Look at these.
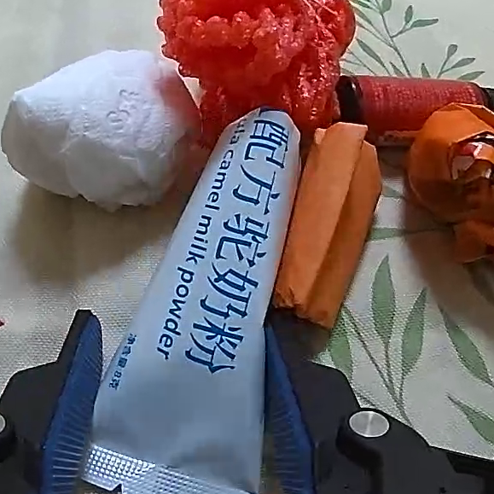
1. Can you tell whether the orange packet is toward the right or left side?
right
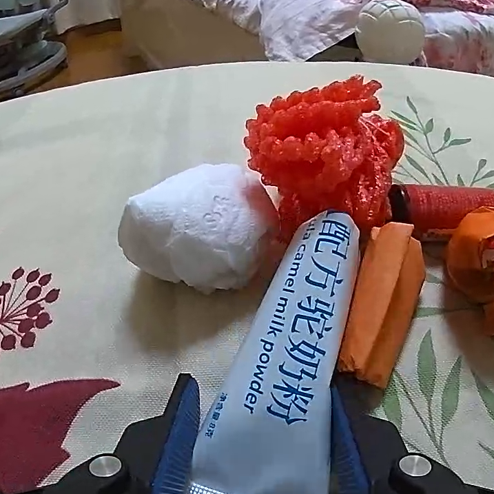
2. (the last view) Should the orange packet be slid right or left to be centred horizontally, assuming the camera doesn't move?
left
